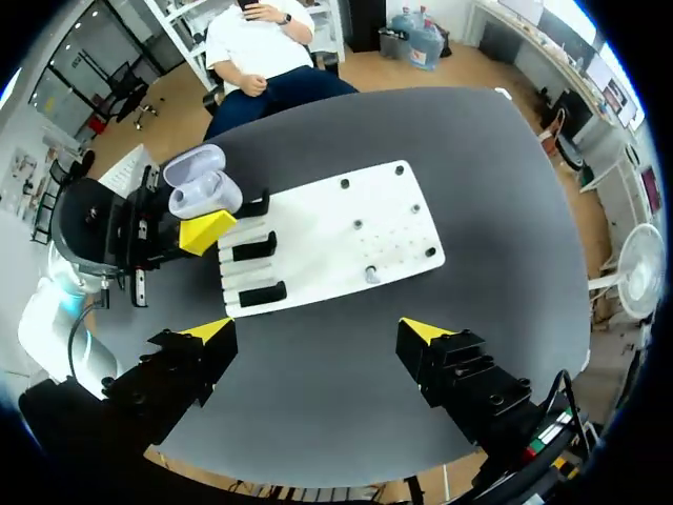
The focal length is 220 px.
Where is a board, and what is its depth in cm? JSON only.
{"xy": [325, 222], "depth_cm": 28.9}
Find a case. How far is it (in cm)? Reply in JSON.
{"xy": [200, 185], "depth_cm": 12.5}
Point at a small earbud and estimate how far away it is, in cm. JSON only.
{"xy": [370, 276], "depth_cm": 23.6}
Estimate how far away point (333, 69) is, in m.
0.681
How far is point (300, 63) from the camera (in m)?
0.725
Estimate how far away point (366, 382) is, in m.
0.239
